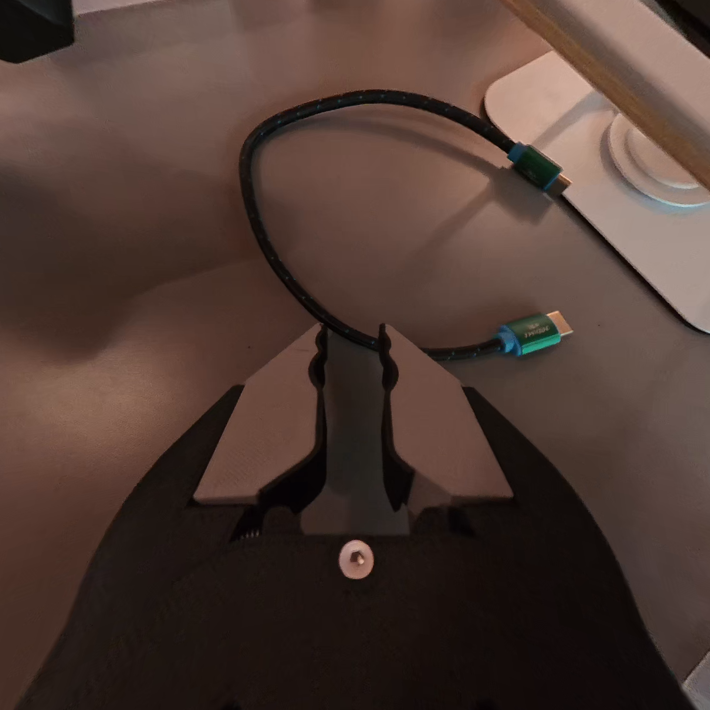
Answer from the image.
Input: How far away from the viewer does the black box at (34, 27) sit? [cm] Format: JSON
Output: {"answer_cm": 9.4}
Input: How far away from the viewer does the surface at (347, 359) sit? [cm] Format: JSON
Output: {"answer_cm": 15.9}
Input: How far away from the viewer does the surface at (287, 244) sit? [cm] Format: JSON
Output: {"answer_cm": 17.2}
Input: How far away from the viewer does the surface at (640, 350) sit? [cm] Format: JSON
Output: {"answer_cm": 17.4}
Input: How far away from the viewer does the surface at (626, 590) sit? [cm] Format: JSON
Output: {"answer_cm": 5.0}
Input: How far away from the viewer does the surface at (511, 432) sit? [cm] Format: JSON
Output: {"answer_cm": 7.9}
